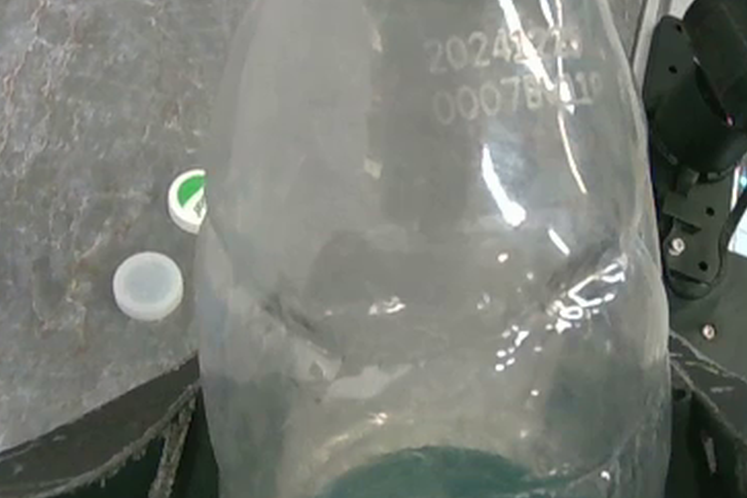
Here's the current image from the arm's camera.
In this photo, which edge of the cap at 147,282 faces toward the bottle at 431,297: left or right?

right

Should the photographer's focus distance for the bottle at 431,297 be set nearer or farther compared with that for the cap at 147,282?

nearer

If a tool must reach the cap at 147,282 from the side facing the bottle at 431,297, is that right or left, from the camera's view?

right

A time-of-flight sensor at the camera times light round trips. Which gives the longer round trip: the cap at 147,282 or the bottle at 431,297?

the cap

